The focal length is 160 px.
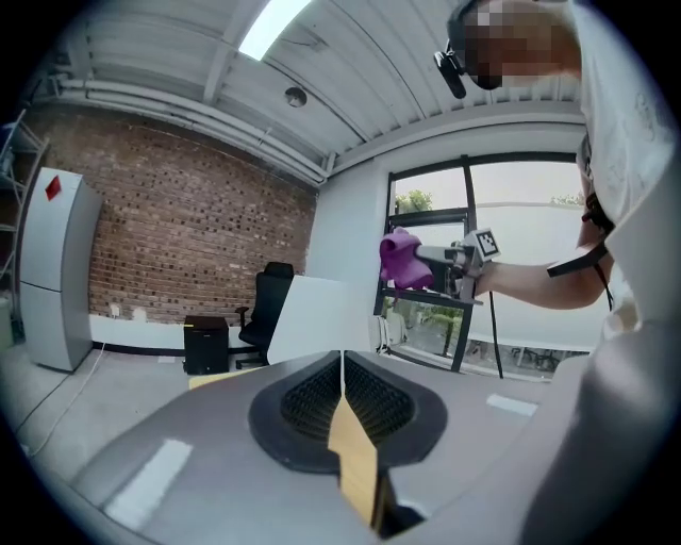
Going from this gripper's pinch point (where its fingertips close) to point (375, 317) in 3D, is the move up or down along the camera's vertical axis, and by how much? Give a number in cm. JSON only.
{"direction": "down", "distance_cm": 40.8}

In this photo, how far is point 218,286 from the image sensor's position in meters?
1.545

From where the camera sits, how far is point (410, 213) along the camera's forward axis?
160.5 cm

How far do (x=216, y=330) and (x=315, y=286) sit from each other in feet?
4.929

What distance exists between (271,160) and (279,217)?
0.774 m

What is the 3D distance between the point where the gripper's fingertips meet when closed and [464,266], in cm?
29.1

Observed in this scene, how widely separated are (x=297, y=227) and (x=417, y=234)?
1569 millimetres

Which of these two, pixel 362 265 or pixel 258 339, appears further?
pixel 362 265

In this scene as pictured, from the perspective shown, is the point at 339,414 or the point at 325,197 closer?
the point at 339,414

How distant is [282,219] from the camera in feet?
6.702

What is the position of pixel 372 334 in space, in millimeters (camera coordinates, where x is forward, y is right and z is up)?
(1482, 331, -618)

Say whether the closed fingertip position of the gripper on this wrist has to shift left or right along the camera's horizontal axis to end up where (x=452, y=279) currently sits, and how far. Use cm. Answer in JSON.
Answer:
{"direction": "right", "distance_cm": 22.9}

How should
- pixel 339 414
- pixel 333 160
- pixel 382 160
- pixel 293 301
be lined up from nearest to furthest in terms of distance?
pixel 293 301
pixel 339 414
pixel 382 160
pixel 333 160

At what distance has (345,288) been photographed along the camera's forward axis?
0.288 metres

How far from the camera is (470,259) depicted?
0.858 feet

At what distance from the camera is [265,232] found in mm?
1898

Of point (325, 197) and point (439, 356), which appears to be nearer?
point (439, 356)

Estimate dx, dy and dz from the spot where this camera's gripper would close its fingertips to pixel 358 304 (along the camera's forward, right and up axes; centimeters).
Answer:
(18.5, 2.8, -1.0)

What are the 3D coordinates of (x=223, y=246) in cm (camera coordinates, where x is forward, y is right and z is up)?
(156.2, -127.3, 27.4)

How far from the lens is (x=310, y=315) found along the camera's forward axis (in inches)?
10.59

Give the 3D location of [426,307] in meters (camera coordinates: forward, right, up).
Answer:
(1.478, 0.873, -0.361)

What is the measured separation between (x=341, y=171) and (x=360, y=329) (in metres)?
2.442

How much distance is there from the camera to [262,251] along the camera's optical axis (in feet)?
6.187

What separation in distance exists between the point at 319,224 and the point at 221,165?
4.842 feet

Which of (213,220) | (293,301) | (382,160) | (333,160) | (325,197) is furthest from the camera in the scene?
(325,197)

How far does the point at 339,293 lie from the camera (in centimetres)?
28.3

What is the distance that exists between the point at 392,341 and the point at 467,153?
2193 mm
